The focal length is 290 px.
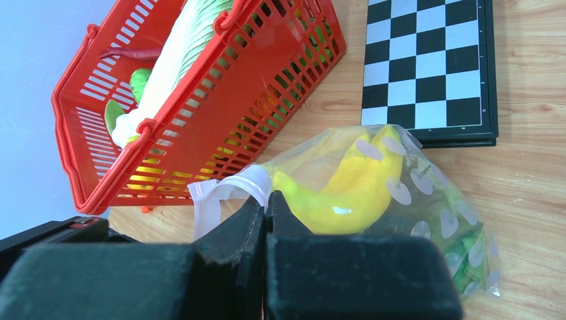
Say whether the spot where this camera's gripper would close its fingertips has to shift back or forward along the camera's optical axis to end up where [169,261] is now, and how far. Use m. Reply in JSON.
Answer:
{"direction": "back", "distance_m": 0.115}

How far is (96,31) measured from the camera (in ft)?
1.630

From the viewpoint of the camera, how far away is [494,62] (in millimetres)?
337

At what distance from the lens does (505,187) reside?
1.084 feet

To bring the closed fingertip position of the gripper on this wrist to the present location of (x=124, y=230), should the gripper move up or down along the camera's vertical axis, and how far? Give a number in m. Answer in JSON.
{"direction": "down", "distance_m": 0.160}

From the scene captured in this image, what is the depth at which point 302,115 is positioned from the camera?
0.510 m

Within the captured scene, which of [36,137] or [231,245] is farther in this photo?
[36,137]

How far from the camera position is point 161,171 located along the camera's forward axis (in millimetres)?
404

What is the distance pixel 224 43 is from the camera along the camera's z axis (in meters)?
0.313

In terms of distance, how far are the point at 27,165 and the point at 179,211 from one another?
38.2cm

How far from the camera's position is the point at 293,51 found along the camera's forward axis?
0.406 metres

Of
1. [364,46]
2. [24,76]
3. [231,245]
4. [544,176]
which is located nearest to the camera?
[231,245]

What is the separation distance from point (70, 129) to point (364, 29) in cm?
51.8

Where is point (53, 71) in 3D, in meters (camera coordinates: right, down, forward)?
(-0.534, -0.206, 0.666)

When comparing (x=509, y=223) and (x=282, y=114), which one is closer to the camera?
(x=509, y=223)

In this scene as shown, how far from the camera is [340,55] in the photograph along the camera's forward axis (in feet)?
1.591

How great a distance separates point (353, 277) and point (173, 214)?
0.646 m

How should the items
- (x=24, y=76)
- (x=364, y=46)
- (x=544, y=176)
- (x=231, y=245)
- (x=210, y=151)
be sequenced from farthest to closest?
(x=24, y=76), (x=364, y=46), (x=210, y=151), (x=544, y=176), (x=231, y=245)

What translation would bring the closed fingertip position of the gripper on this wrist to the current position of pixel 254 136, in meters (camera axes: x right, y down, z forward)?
(-0.036, -0.055, 0.331)

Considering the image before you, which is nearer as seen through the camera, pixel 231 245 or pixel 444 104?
pixel 231 245

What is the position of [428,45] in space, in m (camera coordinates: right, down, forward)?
(0.201, -0.153, 0.384)

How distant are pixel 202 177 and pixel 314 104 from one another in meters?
0.227

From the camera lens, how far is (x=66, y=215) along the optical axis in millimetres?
728

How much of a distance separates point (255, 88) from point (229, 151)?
4.62 inches

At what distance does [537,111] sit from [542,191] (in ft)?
0.314

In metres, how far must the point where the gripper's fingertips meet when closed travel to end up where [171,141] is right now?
0.265

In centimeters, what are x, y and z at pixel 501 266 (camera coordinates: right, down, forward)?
(24.6, 12.0, 31.4)
